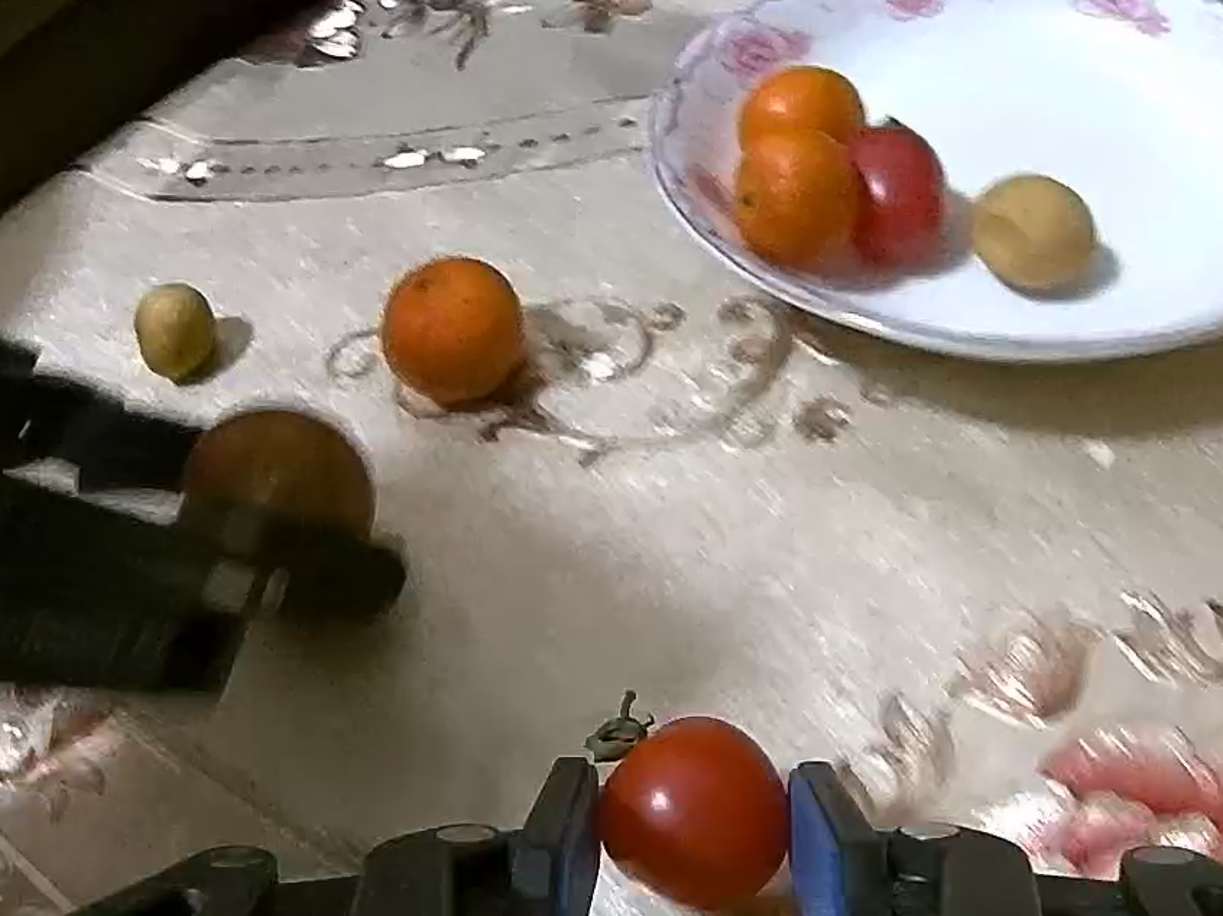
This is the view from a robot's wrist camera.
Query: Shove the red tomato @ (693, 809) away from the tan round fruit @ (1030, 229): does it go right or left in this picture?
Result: Left.
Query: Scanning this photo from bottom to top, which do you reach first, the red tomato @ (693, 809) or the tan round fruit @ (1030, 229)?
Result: The red tomato.
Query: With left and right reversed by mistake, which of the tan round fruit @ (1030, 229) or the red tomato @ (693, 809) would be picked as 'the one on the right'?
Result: The red tomato.
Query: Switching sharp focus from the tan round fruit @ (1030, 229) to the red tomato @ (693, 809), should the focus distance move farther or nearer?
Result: Nearer.
